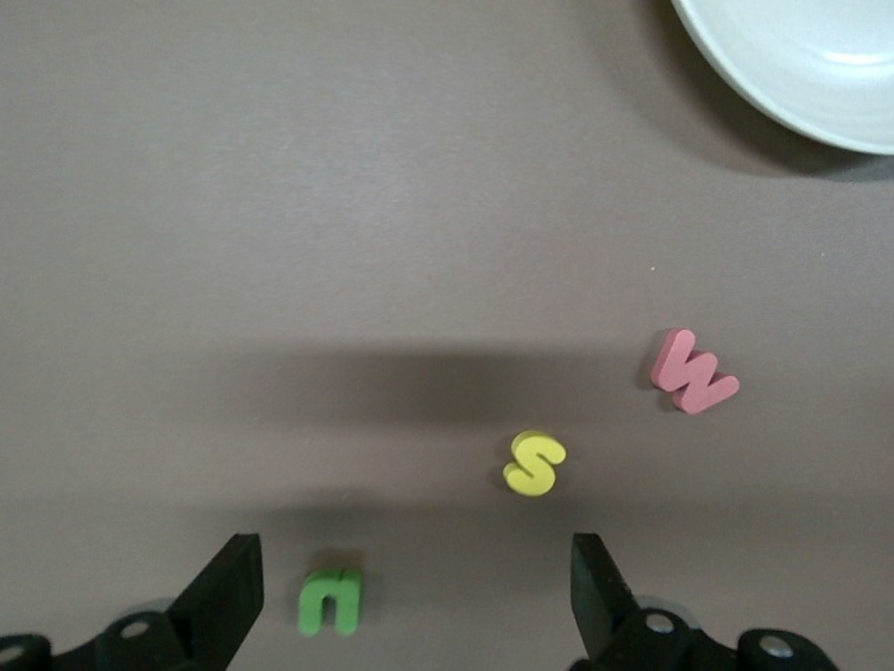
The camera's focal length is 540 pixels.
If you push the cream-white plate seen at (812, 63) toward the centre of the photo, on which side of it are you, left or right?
right

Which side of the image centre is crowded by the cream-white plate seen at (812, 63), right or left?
right

